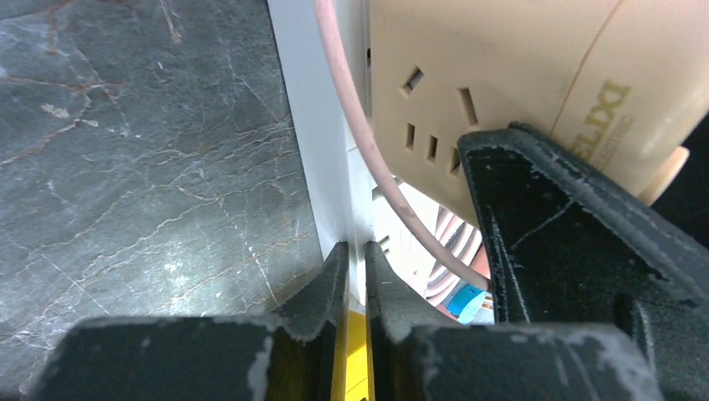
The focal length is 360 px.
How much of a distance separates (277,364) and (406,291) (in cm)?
6.4

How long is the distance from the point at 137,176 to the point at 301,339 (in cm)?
8.7

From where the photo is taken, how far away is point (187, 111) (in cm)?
10.1

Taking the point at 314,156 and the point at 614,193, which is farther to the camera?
the point at 314,156

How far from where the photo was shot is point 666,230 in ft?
0.165

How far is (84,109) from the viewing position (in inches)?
3.34

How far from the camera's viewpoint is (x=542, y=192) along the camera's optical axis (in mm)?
55

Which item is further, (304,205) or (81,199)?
(304,205)

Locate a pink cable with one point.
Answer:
[355, 125]

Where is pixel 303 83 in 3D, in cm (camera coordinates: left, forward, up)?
(1.7, 10.6, 3.5)

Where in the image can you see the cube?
[357,351]

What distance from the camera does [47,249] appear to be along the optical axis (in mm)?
98

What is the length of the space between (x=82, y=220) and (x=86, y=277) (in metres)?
0.022

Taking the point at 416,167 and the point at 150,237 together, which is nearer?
the point at 416,167

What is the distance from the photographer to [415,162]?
8.8 centimetres

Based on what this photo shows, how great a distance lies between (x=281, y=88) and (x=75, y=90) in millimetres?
53

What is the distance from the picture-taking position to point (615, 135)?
4.9 centimetres

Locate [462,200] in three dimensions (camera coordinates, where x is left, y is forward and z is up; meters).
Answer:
(-0.023, 0.083, 0.000)

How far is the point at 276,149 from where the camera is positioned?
128 mm
